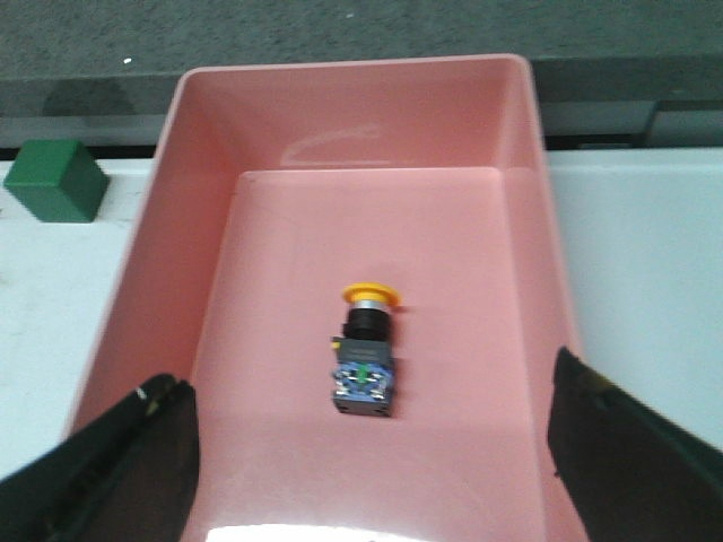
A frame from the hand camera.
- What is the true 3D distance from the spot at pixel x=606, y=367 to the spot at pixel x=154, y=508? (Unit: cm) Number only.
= 31.9
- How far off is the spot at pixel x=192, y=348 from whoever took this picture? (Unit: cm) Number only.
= 37.8
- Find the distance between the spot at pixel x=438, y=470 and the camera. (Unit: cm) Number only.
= 32.5
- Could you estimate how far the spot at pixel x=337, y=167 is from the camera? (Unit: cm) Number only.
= 45.6
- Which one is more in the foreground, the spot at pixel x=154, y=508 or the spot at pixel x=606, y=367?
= spot at pixel x=154, y=508
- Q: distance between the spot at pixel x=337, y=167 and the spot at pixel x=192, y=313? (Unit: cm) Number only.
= 16.6
